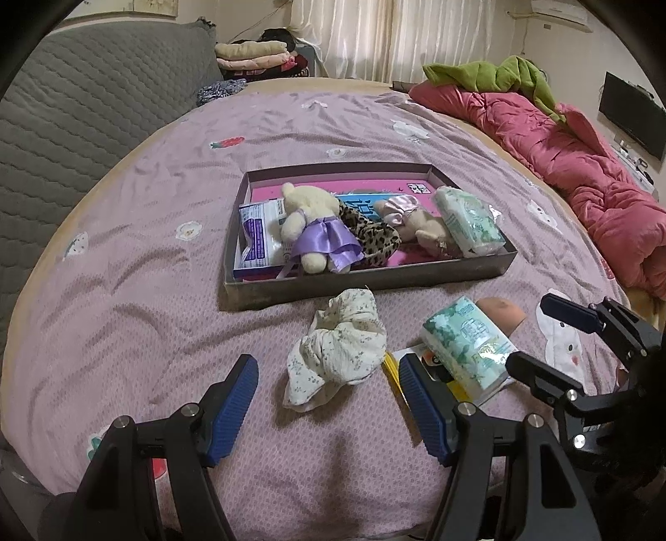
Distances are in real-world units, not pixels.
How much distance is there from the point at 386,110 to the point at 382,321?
737mm

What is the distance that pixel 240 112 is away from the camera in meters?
0.580

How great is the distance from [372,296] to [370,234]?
0.076 metres

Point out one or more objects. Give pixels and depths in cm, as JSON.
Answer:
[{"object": "tissue pack", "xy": [468, 220], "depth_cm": 20.7}, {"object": "floral scrunchie", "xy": [339, 352], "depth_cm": 14.8}, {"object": "bedspread", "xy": [124, 291], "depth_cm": 22.2}]

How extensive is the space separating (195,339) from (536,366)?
242 millimetres

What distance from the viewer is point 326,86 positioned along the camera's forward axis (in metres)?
0.962

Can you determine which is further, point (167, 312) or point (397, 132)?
point (397, 132)

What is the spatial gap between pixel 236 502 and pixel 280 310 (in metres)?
0.156

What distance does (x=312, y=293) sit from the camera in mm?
211

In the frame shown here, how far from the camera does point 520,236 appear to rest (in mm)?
314

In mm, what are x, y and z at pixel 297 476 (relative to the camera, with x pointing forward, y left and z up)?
(138, 22, -125)

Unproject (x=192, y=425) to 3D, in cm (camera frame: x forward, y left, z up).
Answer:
(6.7, 4.6, -4.5)

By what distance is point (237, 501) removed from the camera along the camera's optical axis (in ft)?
0.399

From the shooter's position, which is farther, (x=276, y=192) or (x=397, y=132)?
(x=397, y=132)

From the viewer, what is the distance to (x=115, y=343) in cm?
17.5

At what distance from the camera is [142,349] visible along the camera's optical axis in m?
0.180

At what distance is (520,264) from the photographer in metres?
0.269

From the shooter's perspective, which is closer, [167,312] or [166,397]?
[166,397]
